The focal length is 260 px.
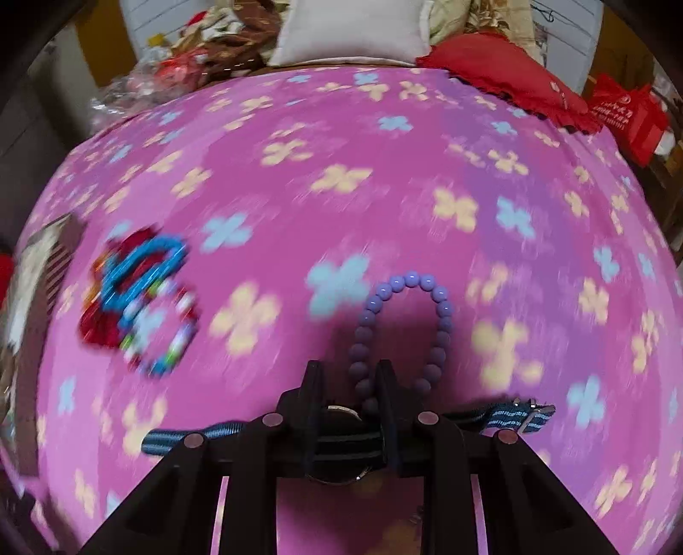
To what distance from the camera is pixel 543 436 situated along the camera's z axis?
0.105 m

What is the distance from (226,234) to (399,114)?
0.761 ft

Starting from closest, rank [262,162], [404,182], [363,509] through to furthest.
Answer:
[363,509] < [404,182] < [262,162]

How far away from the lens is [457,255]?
0.156 m

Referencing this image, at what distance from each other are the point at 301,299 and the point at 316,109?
0.806 feet

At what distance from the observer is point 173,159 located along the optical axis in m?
0.232

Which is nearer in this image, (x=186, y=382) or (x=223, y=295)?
(x=186, y=382)

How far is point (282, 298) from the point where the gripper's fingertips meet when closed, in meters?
0.057

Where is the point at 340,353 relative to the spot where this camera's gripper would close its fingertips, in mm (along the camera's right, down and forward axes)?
(-3, -10, 6)

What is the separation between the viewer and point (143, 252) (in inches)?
5.98

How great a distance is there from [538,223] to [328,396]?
0.210m

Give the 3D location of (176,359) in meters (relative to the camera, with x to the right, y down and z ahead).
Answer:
(-0.101, 0.034, 0.132)

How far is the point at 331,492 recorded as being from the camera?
0.345 ft

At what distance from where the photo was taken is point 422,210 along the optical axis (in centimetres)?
17.3

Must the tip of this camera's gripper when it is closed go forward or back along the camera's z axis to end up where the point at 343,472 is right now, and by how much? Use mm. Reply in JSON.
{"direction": "back", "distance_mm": 27}

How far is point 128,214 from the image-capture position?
0.652ft

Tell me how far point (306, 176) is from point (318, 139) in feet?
0.203

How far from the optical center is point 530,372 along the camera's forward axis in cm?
12.3

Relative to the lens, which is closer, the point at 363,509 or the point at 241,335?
the point at 363,509

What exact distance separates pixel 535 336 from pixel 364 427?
0.118m

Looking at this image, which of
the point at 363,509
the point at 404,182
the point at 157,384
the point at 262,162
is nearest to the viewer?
the point at 363,509

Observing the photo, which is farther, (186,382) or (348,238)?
(348,238)

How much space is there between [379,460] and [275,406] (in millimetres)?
59

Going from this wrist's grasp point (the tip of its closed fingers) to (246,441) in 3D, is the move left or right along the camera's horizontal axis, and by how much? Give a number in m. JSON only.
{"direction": "left", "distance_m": 0.031}

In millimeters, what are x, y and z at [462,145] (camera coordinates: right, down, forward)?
(121, -160, 212)

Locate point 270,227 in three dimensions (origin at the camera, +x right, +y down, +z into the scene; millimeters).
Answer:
(-51, -52, 172)

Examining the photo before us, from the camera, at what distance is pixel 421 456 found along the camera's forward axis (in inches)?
2.60
